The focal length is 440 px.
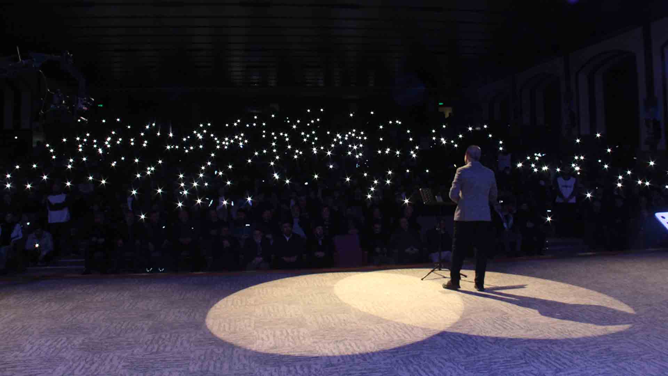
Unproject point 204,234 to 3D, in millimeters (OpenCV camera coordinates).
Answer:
(-2035, 726, 6938)

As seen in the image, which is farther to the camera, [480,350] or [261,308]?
[261,308]

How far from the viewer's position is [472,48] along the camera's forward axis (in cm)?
1134

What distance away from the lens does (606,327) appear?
2986 mm

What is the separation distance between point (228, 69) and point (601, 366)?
1267cm

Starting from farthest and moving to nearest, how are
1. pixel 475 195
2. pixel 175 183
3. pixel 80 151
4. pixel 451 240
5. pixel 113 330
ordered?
1. pixel 80 151
2. pixel 175 183
3. pixel 451 240
4. pixel 475 195
5. pixel 113 330

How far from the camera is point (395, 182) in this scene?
9438 mm

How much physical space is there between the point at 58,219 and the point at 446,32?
28.4ft

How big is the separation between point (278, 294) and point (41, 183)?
6.98 meters

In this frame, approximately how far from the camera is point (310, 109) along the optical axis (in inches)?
671

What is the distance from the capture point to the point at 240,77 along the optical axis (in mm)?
14398

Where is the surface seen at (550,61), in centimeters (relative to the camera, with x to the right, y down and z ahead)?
(636, -372, 1295)

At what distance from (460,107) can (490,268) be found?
1320cm

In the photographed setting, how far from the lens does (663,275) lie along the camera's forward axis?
4738 mm

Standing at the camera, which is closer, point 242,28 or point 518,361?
point 518,361

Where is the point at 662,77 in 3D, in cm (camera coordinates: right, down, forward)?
(712, -240, 954)

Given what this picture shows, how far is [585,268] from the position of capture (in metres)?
5.21

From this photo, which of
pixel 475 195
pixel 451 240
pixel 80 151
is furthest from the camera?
pixel 80 151

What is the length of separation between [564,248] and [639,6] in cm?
535

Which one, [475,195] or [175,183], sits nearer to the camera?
[475,195]

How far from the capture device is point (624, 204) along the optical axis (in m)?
7.68

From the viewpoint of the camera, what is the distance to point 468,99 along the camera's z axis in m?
17.2

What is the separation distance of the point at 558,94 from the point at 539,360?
513 inches
